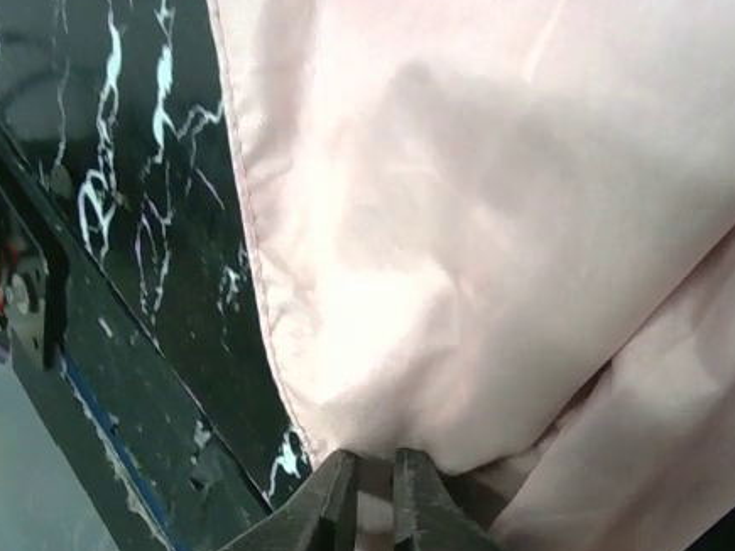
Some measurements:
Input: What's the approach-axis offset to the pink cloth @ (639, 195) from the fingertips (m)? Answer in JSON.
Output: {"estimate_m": 0.008}
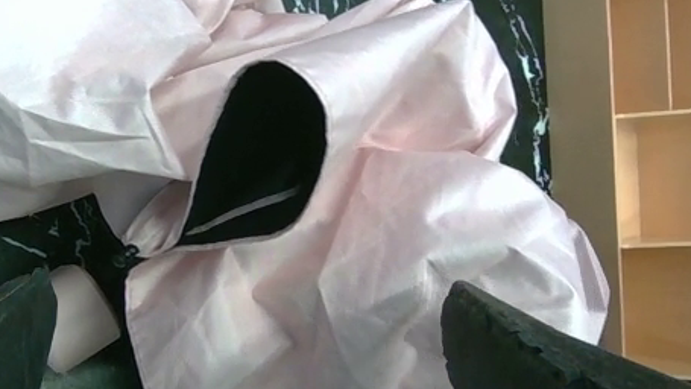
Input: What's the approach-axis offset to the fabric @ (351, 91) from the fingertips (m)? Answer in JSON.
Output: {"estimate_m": 0.036}
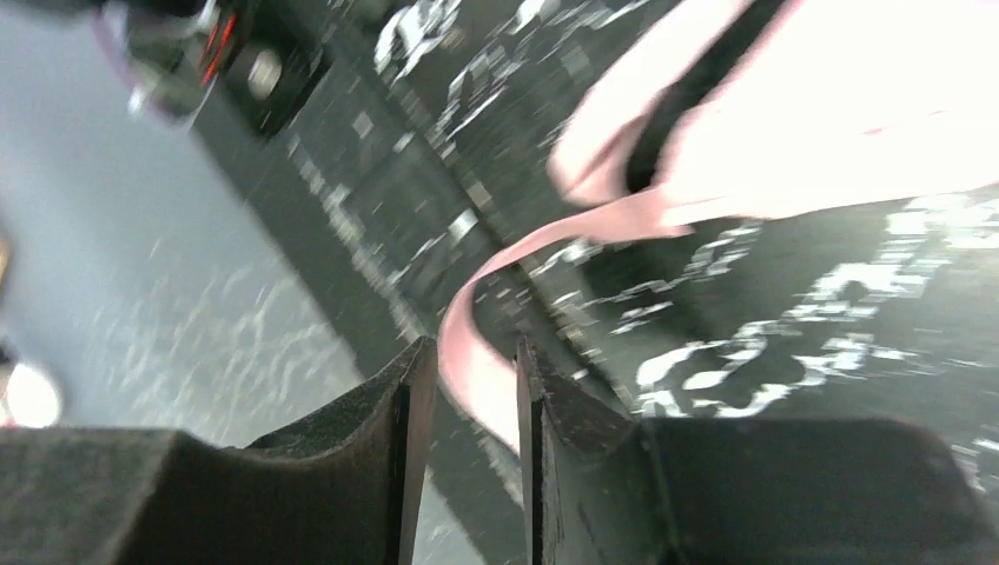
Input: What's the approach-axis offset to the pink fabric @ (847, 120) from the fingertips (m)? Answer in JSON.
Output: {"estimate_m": 0.078}
